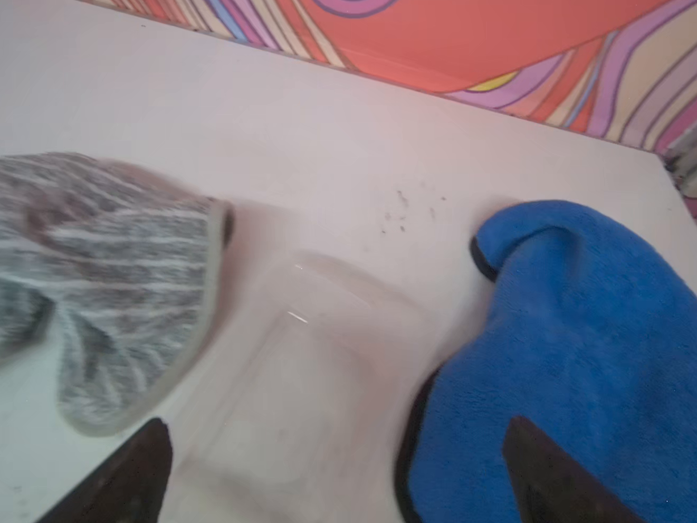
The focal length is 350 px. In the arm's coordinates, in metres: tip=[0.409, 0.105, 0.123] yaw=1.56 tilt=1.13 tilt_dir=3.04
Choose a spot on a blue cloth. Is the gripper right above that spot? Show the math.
Blue cloth: at (612, 330)
Going straight down, the gripper lands at: (293, 482)
Error right in the picture ≈ 0.181 m
Error up in the picture ≈ 0.072 m
Picture right, in the arm's axes = (cos(yaw), sin(yaw)) = (cos(1.56), sin(1.56)) = (0.011, 1.000)
Picture up, in the arm's axes = (-sin(yaw), cos(yaw)) = (-1.000, 0.011)
Move = error right × picture right + error up × picture up = 0.181 × (0.011, 1.000) + 0.072 × (-1.000, 0.011) = (-0.070, 0.182) m
Goal = tip + move = (0.409, 0.105) + (-0.070, 0.182) = (0.339, 0.287) m
Distance to move = √((-0.070)² + 0.182²) = 0.195 m
Lined up (within 0.02 m)? 0.195 ≥ 0.02, so no
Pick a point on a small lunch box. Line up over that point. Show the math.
Small lunch box: at (310, 360)
Going straight down, the gripper lands at: (293, 482)
Error right in the picture ≈ 0.005 m
Error up in the picture ≈ 0.058 m
Picture right, in the arm's axes = (cos(yaw), sin(yaw)) = (cos(1.56), sin(1.56)) = (0.011, 1.000)
Picture up, in the arm's axes = (-sin(yaw), cos(yaw)) = (-1.000, 0.011)
Move = error right × picture right + error up × picture up = 0.005 × (0.011, 1.000) + 0.058 × (-1.000, 0.011) = (-0.058, 0.006) m
Goal = tip + move = (0.409, 0.105) + (-0.058, 0.006) = (0.351, 0.111) m
Distance to move = √((-0.058)² + 0.006²) = 0.058 m
Lined up before the move (within 0.02 m)? 0.058 ≥ 0.02, so no
